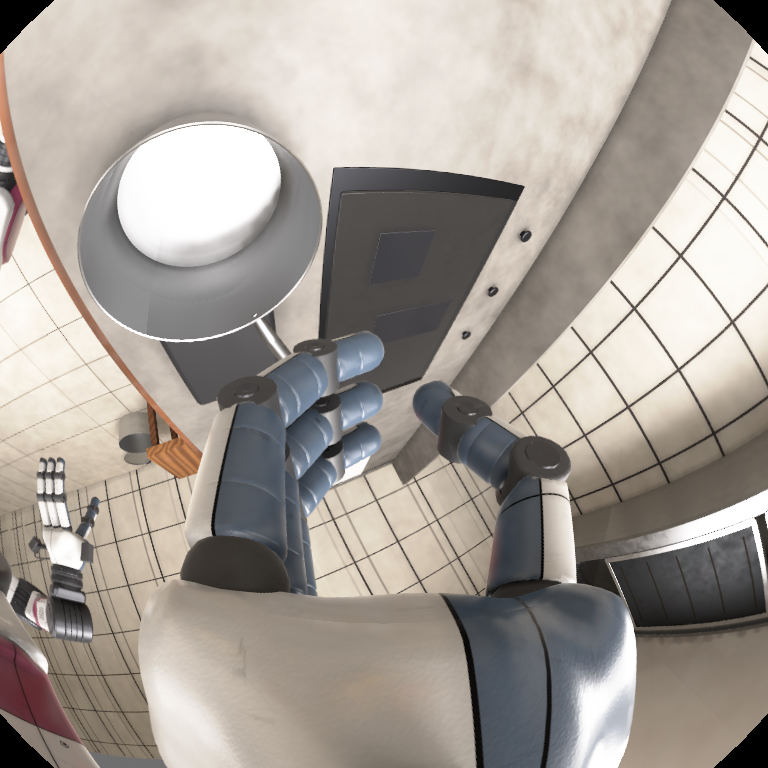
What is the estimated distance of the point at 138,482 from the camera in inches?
86.70

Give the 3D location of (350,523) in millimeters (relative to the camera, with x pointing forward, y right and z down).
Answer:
(2539, -302, 1256)

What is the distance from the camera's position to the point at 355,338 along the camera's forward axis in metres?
0.11

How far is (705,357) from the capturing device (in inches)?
37.74

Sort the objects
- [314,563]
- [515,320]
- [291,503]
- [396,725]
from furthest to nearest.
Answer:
[314,563], [515,320], [291,503], [396,725]

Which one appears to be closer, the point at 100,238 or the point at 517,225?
the point at 100,238

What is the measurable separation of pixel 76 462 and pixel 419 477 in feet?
10.93

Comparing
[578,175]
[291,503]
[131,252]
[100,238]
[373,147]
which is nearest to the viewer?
[291,503]

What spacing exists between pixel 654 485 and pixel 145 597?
4.16 metres

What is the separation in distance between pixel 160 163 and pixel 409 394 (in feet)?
3.66

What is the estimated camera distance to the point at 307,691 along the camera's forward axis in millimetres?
18

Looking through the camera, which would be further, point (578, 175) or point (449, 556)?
point (449, 556)

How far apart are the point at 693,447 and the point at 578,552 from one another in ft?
3.16

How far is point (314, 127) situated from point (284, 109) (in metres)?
0.05

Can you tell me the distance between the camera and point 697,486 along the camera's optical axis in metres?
0.94

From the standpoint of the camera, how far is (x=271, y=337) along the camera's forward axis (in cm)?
35.7

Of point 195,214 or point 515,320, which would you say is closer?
point 195,214

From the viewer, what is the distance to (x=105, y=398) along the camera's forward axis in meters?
1.43

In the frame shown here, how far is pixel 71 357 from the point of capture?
105.1 cm

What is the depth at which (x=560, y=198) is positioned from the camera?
57.3 centimetres

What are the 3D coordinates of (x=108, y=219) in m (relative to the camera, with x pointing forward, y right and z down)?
(0.197, -0.297, -0.177)

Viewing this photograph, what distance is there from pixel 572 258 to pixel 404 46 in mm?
672

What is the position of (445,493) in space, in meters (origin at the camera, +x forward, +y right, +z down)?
(2.861, 0.612, 1.089)
